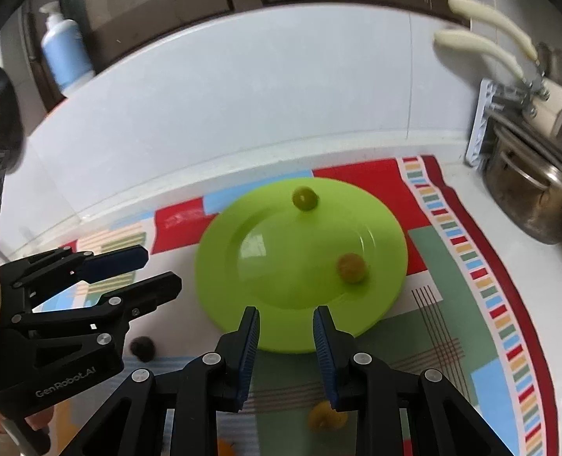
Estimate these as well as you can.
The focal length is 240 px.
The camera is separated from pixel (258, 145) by 314 mm.
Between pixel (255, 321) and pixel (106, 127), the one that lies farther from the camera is pixel (106, 127).
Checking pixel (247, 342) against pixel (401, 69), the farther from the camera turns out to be pixel (401, 69).
